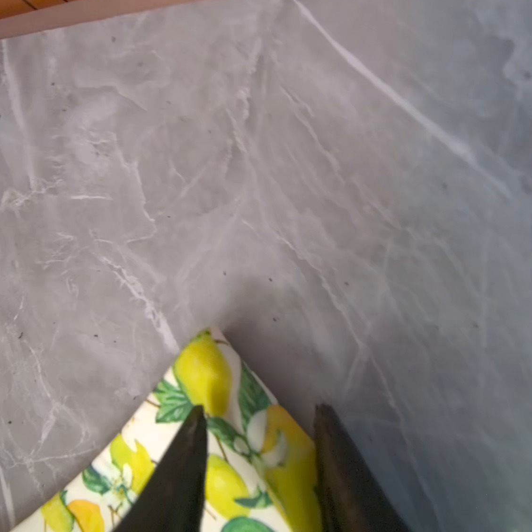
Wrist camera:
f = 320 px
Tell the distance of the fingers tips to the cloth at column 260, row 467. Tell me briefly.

From the end effector fingertips to the cloth at column 260, row 467 it is 1.1 cm.

